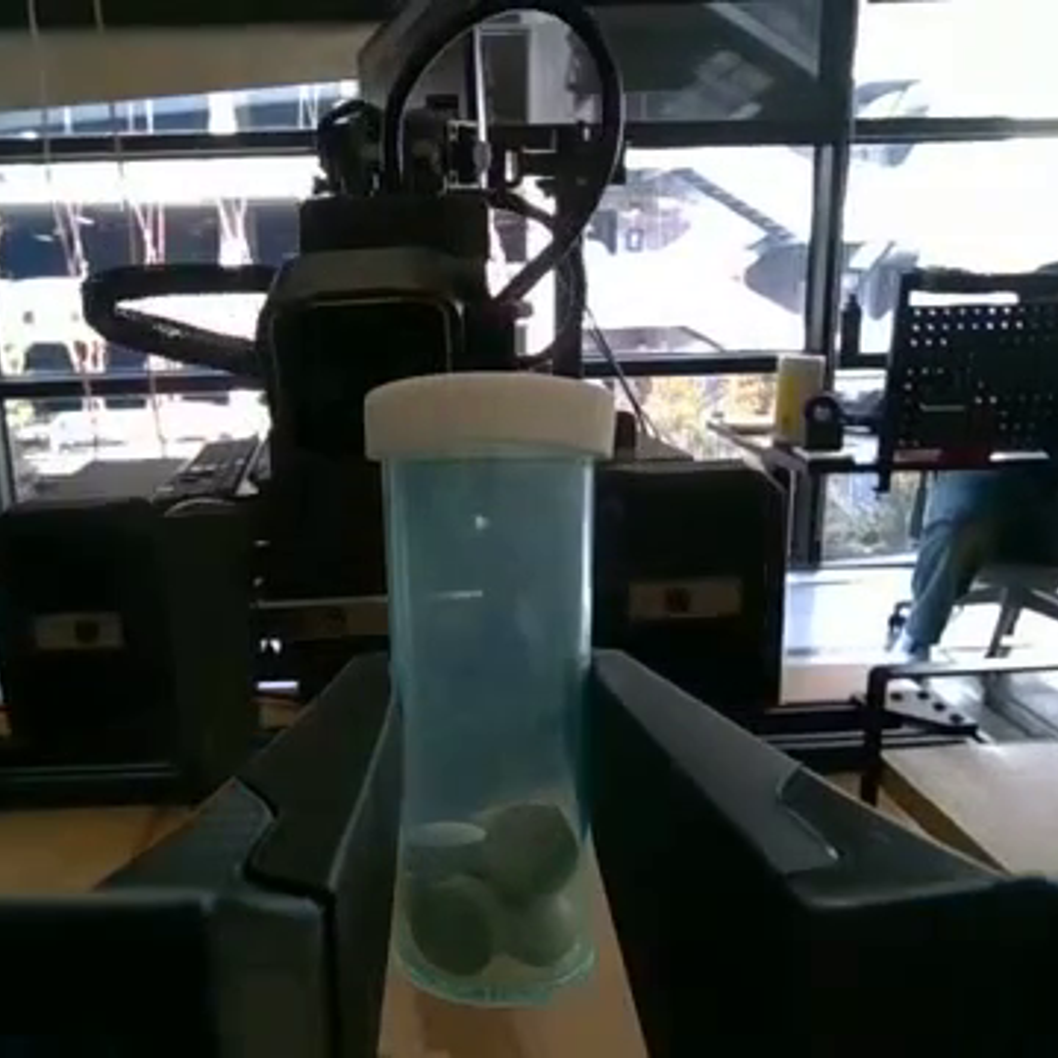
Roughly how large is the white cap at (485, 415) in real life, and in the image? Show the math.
Physical size ~ 2.5 cm
Edge pixels: (365, 415), (612, 415)
Apparent size = 612 - 365 = 247 px
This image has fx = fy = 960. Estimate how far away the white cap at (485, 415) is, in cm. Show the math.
Depth = focal length * physical size / apparent size = 960 * 2.5 / 247 = 9.7 cm
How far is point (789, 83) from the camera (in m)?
3.331
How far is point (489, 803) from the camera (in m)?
0.095
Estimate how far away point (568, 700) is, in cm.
9.8
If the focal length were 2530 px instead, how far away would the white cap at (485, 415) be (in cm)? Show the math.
Depth = focal length * physical size / apparent size = 2530 * 2.5 / 247 = 25.6 cm
